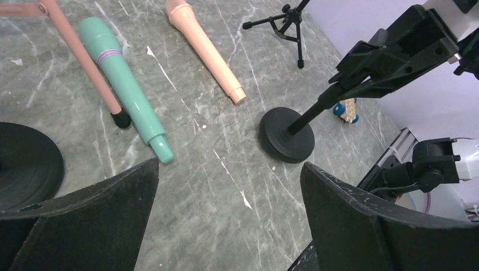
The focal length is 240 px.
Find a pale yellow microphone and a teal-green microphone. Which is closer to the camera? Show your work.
Pale yellow microphone: at (180, 13), depth ~ 44.4 cm
Teal-green microphone: at (97, 36), depth ~ 33.6 cm
Compare the depths: 33.6 < 44.4
Closer: teal-green microphone
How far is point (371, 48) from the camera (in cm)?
28.8
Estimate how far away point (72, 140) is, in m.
0.303
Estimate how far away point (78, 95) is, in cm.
33.1
